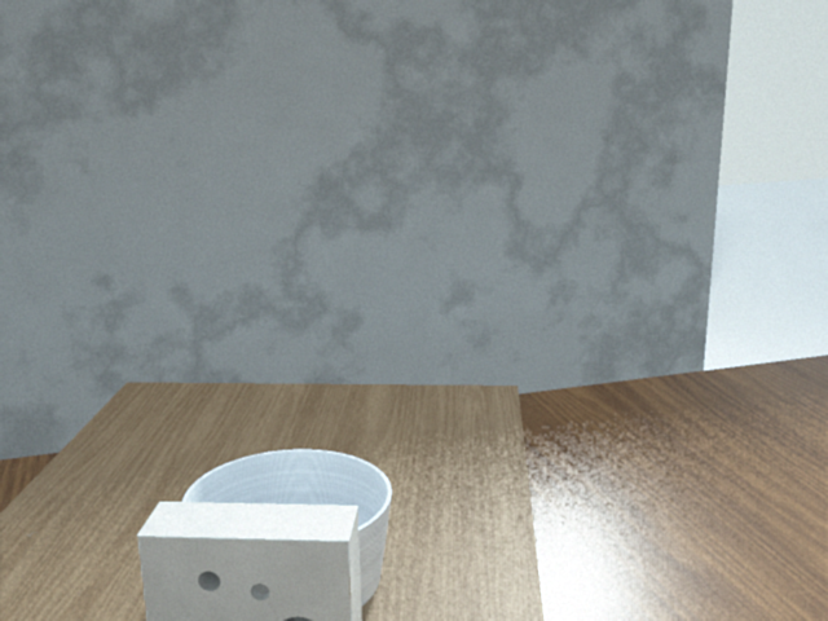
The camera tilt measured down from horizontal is 17 deg.
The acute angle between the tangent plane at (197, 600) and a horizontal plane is 90 deg.
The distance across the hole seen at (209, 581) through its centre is 9 mm.
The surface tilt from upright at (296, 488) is 8 deg.
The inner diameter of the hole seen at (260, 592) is 8 mm.
